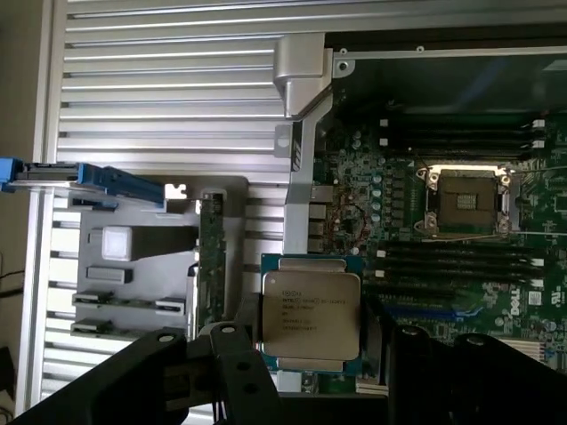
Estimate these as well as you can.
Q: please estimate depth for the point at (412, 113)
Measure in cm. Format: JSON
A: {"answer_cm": 37.8}
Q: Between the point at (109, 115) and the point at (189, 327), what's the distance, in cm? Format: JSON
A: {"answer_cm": 29.4}
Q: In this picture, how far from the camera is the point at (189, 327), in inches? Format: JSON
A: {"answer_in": 13.3}
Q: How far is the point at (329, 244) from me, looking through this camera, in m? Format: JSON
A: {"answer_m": 0.383}
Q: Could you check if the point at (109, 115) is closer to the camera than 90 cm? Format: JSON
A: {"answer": true}
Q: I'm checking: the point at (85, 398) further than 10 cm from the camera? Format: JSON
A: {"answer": false}
